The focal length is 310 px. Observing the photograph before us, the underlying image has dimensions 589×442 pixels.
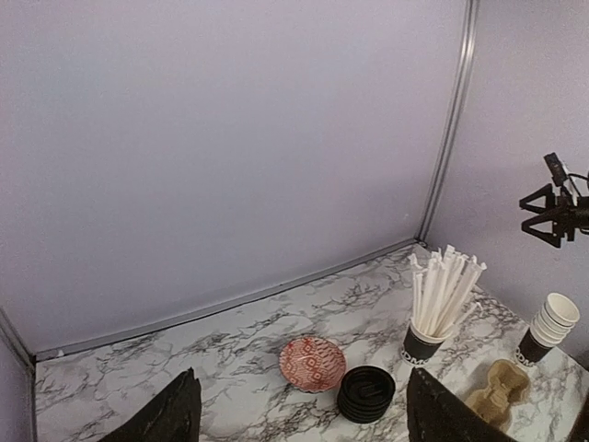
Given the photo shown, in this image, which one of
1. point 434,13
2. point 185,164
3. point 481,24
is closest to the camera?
point 185,164

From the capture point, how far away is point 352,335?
634 millimetres

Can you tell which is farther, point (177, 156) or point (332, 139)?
point (332, 139)

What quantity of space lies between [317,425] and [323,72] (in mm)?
647

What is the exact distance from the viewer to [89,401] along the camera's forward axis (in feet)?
1.356

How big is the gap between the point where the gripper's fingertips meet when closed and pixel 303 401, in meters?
0.470

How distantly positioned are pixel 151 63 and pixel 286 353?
538mm

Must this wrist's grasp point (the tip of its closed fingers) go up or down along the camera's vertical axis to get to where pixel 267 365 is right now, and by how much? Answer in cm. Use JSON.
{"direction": "down", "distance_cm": 21.0}

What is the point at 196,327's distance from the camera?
0.611 m

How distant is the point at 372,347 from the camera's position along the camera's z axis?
23.87 inches

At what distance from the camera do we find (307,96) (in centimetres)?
56.7

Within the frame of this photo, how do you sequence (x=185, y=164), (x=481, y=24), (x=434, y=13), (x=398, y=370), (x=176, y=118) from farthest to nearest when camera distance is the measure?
1. (x=481, y=24)
2. (x=434, y=13)
3. (x=398, y=370)
4. (x=185, y=164)
5. (x=176, y=118)

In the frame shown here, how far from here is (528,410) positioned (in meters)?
0.446

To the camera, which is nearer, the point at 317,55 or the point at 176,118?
the point at 176,118

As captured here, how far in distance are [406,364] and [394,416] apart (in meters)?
0.128

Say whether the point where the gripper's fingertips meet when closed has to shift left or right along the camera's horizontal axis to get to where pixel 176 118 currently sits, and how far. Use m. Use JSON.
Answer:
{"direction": "left", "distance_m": 0.204}

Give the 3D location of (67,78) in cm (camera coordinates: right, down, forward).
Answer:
(-34.2, -21.8, 33.2)

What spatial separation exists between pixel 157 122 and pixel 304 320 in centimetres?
49.3

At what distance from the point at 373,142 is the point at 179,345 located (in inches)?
24.71

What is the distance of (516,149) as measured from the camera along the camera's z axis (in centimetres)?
69.1

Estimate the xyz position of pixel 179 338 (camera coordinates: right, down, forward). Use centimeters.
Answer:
(-24.8, 22.8, 58.0)

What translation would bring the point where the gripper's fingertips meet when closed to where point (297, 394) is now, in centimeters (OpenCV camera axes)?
(-0.6, 24.6, 40.9)

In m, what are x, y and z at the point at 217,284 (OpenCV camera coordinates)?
(-0.185, 0.126, 0.671)

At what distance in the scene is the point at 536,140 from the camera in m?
0.636

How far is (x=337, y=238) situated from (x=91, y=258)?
0.583 meters

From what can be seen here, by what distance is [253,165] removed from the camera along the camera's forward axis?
0.581 meters

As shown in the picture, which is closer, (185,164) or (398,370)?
(185,164)
